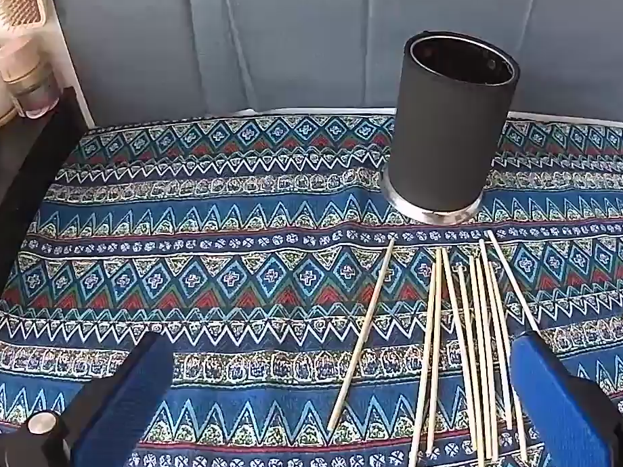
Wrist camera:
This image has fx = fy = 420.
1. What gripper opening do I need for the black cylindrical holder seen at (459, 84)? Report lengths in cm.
I'd estimate 9.9 cm.
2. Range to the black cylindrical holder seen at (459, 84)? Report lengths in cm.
Approximately 31.6 cm.
